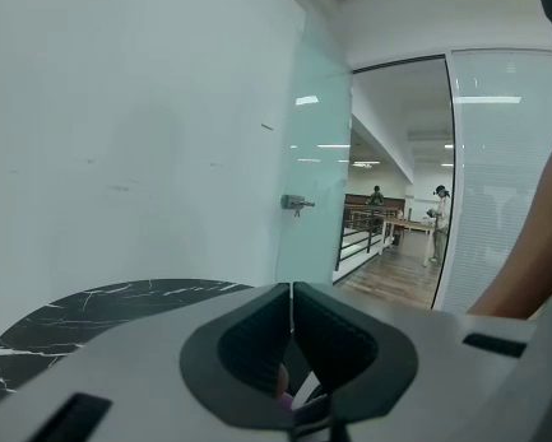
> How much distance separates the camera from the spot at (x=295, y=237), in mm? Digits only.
1203
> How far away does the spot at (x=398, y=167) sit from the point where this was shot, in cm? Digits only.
271.5
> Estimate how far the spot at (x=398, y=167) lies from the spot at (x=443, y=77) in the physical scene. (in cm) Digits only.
183.8
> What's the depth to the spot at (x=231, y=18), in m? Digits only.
0.590
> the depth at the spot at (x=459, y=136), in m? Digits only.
0.860
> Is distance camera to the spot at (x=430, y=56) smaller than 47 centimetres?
No.
